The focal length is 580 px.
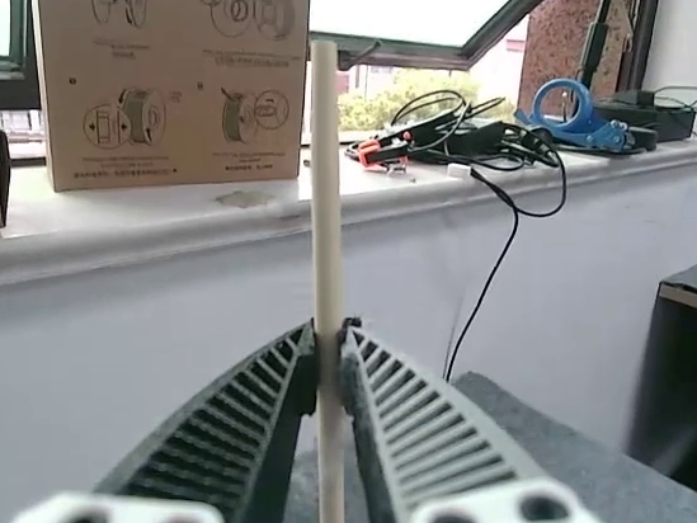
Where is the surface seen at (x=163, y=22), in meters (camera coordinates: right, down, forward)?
(-0.118, -0.153, 0.363)

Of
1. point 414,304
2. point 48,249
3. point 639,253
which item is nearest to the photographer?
point 48,249

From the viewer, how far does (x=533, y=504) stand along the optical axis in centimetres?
7.8

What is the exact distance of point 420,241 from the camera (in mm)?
524

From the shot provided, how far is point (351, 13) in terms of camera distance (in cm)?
80.4

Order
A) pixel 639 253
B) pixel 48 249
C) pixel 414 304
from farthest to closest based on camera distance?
1. pixel 639 253
2. pixel 414 304
3. pixel 48 249

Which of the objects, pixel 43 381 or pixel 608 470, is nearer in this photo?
pixel 43 381

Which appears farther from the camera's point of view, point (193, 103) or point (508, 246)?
point (508, 246)

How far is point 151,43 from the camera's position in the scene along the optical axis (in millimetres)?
363

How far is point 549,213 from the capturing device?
2.134 ft

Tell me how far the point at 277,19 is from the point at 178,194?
0.142 metres

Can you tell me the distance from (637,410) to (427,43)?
0.737m

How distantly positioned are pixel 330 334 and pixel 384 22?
31.35 inches

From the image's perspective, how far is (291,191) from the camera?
0.437 m

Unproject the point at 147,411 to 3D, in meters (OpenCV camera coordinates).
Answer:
(-0.141, 0.106, 0.410)

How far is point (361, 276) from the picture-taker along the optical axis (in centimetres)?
49.2

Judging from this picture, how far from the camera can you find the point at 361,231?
1.551ft

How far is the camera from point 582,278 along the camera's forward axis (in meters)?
0.744

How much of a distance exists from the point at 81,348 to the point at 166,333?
0.181 feet

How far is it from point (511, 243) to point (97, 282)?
425 mm

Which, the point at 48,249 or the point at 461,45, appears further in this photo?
the point at 461,45

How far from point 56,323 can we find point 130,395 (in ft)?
0.258

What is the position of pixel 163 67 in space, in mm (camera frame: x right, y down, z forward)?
(-121, -127, 372)
